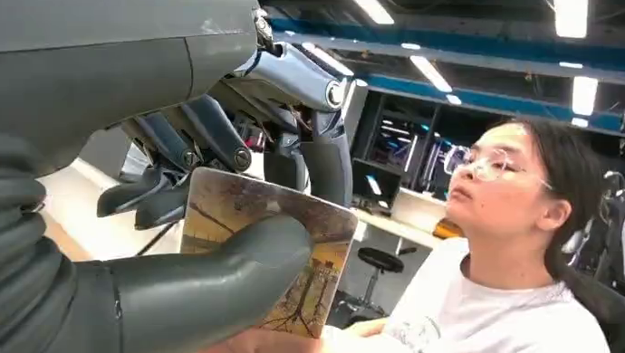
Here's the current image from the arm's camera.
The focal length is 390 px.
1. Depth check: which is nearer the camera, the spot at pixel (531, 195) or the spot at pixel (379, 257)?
The spot at pixel (531, 195).
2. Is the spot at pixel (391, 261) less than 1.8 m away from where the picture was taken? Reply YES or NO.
NO.
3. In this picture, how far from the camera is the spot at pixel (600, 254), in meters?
About 1.549 m.
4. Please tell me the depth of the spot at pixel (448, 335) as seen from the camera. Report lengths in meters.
About 0.634 m.
